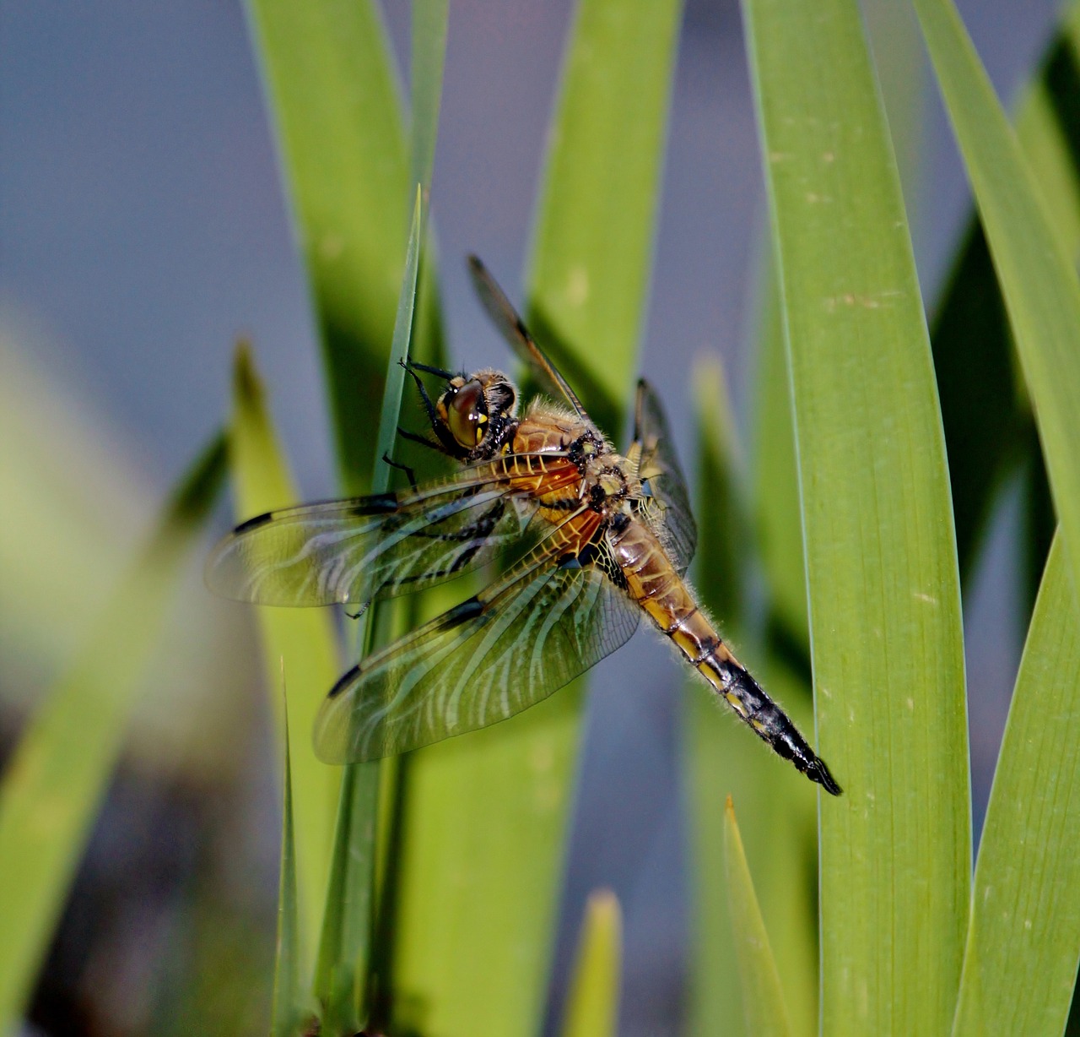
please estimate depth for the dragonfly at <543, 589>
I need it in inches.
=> Approximately 3.5 inches.
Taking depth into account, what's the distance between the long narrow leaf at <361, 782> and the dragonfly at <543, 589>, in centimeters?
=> Somewhere around 2.7 centimeters.
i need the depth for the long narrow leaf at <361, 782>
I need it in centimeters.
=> Roughly 6.8 centimeters from the viewpoint.
